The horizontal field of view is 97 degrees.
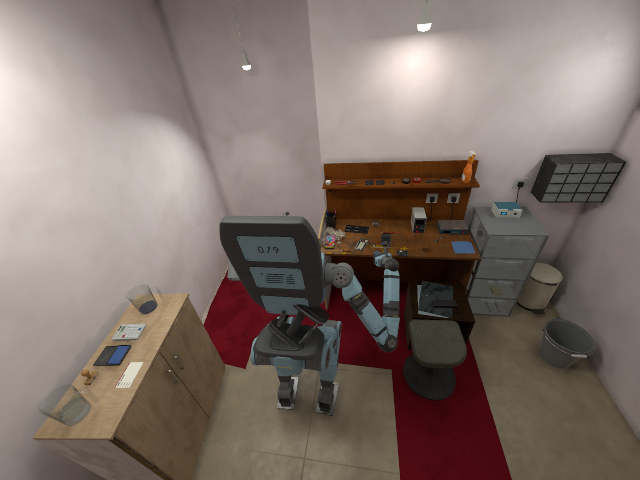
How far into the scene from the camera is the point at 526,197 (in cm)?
221.3

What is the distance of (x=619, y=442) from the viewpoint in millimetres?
1701

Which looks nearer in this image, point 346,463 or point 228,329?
point 346,463

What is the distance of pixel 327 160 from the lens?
7.470 feet

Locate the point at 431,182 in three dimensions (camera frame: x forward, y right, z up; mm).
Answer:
(2128, 842, 434)

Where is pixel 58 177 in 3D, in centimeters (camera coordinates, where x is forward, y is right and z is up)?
(141.5, -131.3, 31.4)

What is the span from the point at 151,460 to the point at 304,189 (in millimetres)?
2381

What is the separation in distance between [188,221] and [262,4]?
1.82 meters

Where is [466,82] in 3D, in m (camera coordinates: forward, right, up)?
(1.820, 0.946, 1.017)

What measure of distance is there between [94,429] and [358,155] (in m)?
2.18

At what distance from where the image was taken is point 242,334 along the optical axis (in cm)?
254.8

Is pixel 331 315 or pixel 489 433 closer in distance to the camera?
pixel 489 433

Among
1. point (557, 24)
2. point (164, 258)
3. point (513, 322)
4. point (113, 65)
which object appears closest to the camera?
point (557, 24)

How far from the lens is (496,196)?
2.24 metres

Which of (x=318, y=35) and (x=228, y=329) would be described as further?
(x=228, y=329)

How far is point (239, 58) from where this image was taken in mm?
2350

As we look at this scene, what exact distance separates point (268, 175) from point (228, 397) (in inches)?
80.70

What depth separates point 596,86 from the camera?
1732mm

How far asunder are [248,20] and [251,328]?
2.55 meters

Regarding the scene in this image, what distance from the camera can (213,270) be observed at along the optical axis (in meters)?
2.99

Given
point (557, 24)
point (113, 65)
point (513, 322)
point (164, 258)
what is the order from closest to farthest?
point (557, 24)
point (113, 65)
point (164, 258)
point (513, 322)

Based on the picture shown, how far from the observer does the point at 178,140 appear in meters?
2.43

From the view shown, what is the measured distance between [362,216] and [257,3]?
5.978 ft
